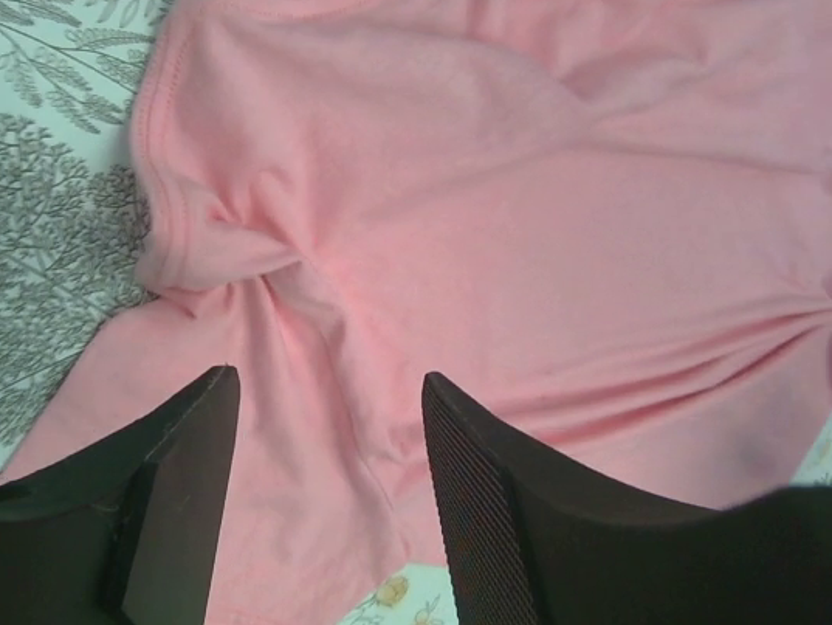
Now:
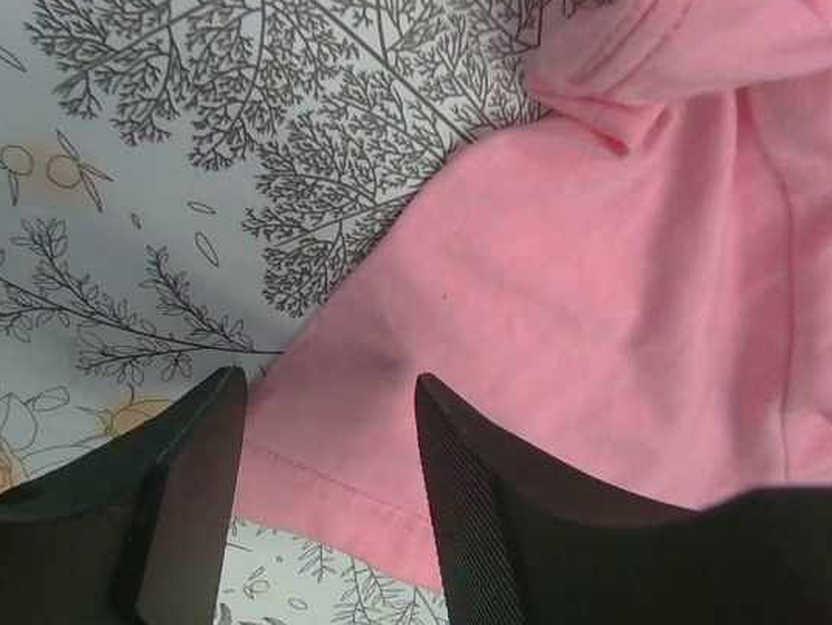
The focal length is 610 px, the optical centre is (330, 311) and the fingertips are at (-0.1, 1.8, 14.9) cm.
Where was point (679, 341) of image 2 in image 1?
[282, 424]
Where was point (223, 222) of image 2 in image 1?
out of view
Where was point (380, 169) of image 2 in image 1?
[54, 340]
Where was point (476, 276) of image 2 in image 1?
[137, 399]
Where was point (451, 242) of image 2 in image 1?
[113, 380]
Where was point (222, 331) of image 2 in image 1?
out of view
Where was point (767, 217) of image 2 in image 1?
[314, 342]
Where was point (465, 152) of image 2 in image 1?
[109, 324]
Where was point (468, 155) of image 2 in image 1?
[111, 326]
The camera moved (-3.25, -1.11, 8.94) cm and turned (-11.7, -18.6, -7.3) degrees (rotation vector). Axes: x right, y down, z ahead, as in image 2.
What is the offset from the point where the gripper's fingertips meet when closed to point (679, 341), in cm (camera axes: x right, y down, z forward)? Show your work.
Match in image 1: (282, 424)
Lens distortion: small
Without the rotation = (282, 424) rotated by (11.7, 18.6, 7.3) degrees = (476, 304)
Parallax in x = 476 - 679 = -203 px
Pixels from centre = 476 - 330 = 146 px
Depth = (focal length × move right - pixels from centre × move ahead) / parallax = (610 × (-3.25) - 146 × 8.94) / (-203) = (-1982.5 - 1305.24) / (-203) = -3287.74 / (-203) = 16.2 cm
Right of the camera = (x - centre x) × depth / focal length = (679 - 330) × 16.2 / 610 = 9.3 cm
Down from the camera = (y - centre y) × depth / focal length = (341 - 311) × 16.2 / 610 = 0.8 cm
Offset = (right, down, depth) - fingertips = (9.3, 0.8, 16.2) - (-0.1, 1.8, 14.9) = (9.4, -1.0, 1.3) cm
Between the fingers? no
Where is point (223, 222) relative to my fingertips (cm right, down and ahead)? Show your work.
Match in image 1: out of view, so can't triangulate
Estimated depth ≈ 13.3 cm
Right of the camera = (x - centre x) × depth / focal length = (223 - 330) × 13.3 / 610 = -2.3 cm
Down from the camera = (y - centre y) × depth / focal length = (222 - 311) × 13.3 / 610 = -1.9 cm
Offset = (right, down, depth) - fingertips = (-2.3, -1.9, 13.3) - (-0.1, 1.8, 14.9) = (-2.2, -3.7, -1.6) cm
Between the fingers? no
